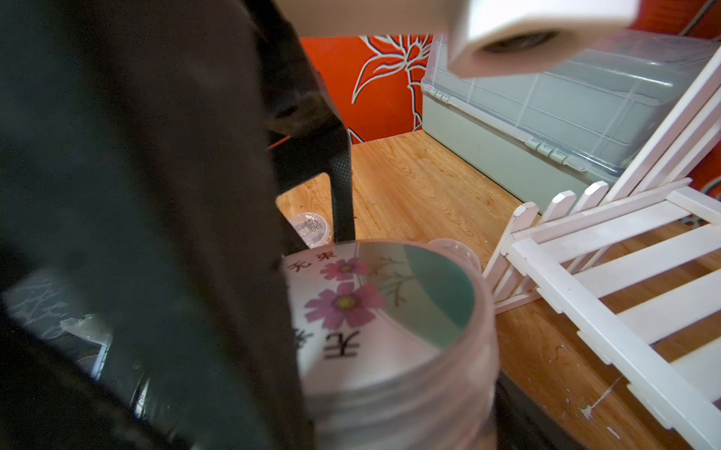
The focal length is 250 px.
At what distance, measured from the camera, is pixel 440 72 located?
519 millimetres

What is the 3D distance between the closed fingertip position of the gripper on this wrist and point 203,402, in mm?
63

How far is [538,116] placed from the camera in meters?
0.40

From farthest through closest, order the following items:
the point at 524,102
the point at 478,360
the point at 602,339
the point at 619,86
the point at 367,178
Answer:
the point at 367,178
the point at 524,102
the point at 619,86
the point at 602,339
the point at 478,360

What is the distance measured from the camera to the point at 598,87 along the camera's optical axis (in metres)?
0.33

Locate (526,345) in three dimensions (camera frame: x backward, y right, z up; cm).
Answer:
(-28.4, 19.6, -13.3)

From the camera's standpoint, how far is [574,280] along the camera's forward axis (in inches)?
7.05

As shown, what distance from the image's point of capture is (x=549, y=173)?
1.349 ft

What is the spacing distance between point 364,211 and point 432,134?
298 millimetres

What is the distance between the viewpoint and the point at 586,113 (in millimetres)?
352

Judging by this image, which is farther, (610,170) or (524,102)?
(524,102)

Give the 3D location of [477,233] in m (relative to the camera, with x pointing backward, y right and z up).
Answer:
(-0.403, 0.200, -0.021)

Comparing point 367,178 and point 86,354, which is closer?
point 86,354

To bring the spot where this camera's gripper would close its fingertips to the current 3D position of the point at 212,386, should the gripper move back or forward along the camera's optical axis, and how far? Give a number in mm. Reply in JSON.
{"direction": "back", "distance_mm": 55}

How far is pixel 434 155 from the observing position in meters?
0.58

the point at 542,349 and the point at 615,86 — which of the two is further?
the point at 615,86

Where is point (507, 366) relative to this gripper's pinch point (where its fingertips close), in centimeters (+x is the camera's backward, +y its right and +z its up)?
(-17.5, 16.5, -9.6)

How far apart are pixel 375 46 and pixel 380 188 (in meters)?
0.32

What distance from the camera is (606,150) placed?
0.34m

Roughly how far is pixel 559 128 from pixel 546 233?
26.5 cm

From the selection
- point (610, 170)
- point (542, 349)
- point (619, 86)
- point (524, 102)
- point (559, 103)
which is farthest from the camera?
point (524, 102)

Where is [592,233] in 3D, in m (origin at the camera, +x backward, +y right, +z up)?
(-0.221, 0.211, -0.012)

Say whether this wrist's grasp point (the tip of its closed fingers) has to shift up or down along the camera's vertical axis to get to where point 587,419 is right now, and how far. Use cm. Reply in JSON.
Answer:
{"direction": "down", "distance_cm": 12.5}

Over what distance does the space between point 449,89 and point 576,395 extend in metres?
0.49

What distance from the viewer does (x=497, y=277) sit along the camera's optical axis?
0.829ft

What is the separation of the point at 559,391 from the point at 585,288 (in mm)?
148

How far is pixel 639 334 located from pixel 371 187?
0.39 m
